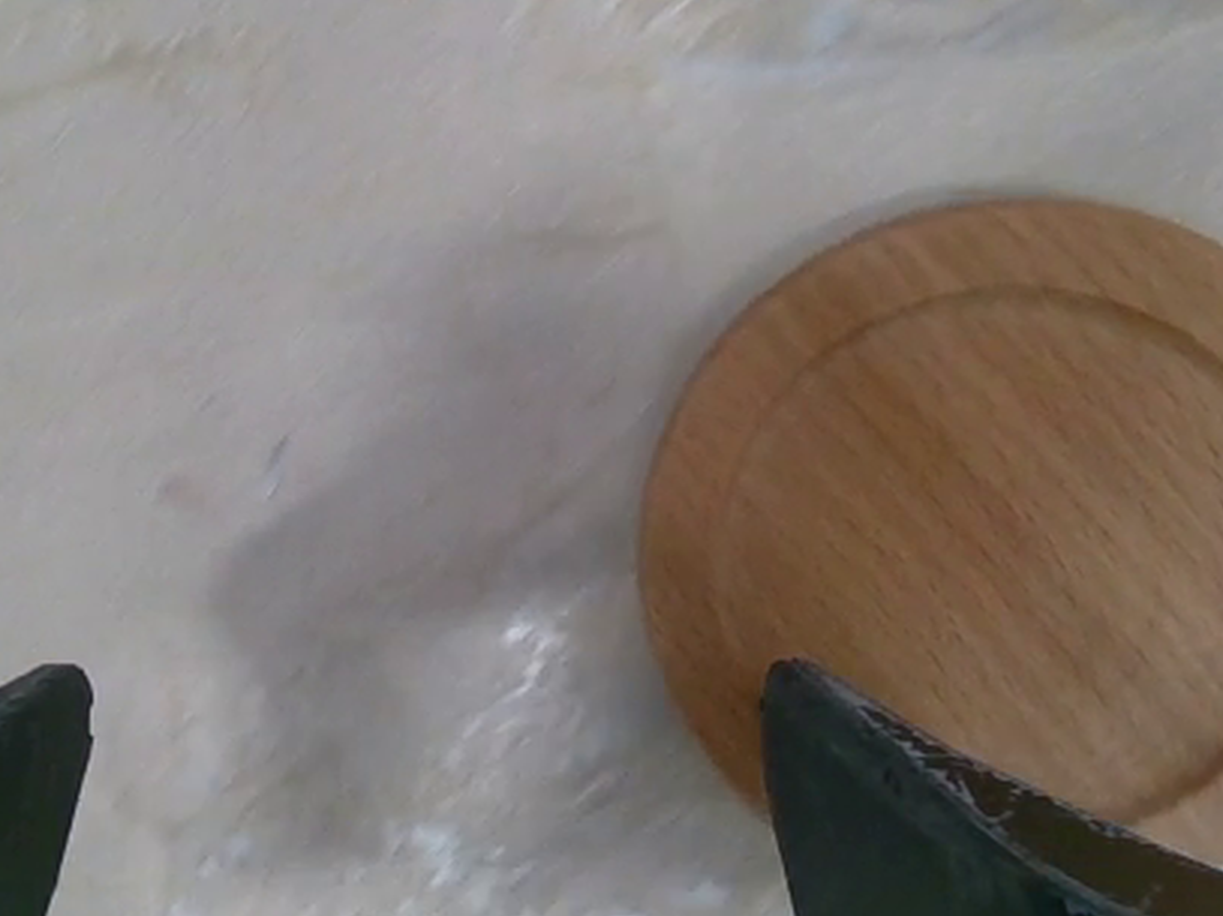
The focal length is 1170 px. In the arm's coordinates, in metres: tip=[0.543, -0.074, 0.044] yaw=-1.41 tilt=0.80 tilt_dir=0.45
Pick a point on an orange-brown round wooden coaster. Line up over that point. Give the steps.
Orange-brown round wooden coaster: pixel (1026, 530)
Spot straight below the gripper: (471, 655)
Error right in the picture: about 0.072 m
Error up in the picture: about 0.021 m
Picture right, in the arm's axes = (cos(yaw), sin(yaw)) = (cos(-1.41), sin(-1.41)) = (0.160, -0.987)
Picture up, in the arm's axes = (-sin(yaw), cos(yaw)) = (0.987, 0.160)
Move = error right * picture right + error up * picture up = 0.072 * (0.160, -0.987) + 0.021 * (0.987, 0.160) = (0.032, -0.068) m
Goal = tip + move = (0.543, -0.074) + (0.032, -0.068) = (0.575, -0.142) m
Distance to move = sqrt(0.032^2 + (-0.068)^2) = 0.075 m
Already lined up (within 0.02 m)? 0.075 >= 0.02, so no
